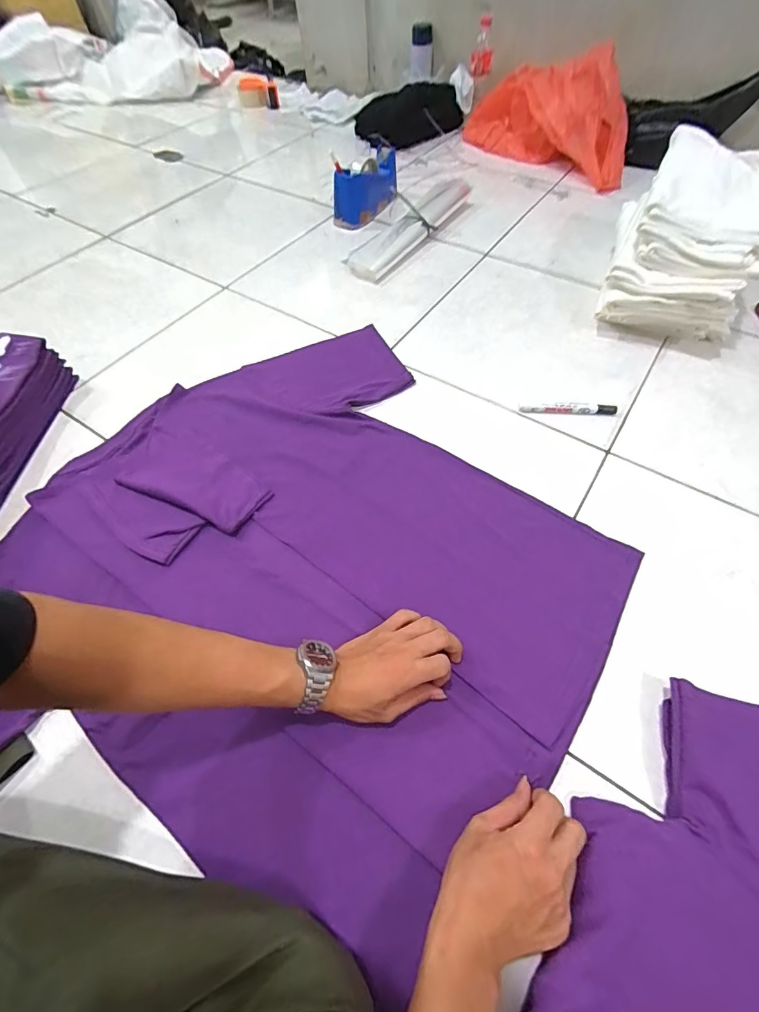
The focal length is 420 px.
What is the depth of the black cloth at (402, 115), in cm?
109.8
